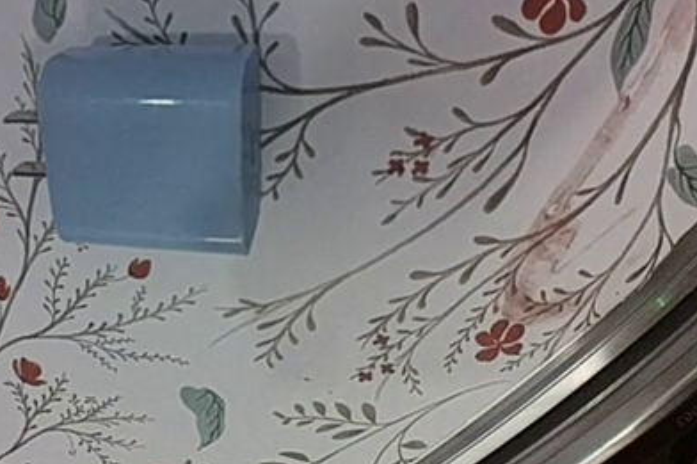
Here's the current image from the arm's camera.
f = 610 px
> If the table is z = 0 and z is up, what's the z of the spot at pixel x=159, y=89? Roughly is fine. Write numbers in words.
Three centimetres
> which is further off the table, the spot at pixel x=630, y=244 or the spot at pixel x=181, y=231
The spot at pixel x=181, y=231
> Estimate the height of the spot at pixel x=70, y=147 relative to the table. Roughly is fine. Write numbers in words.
Three centimetres
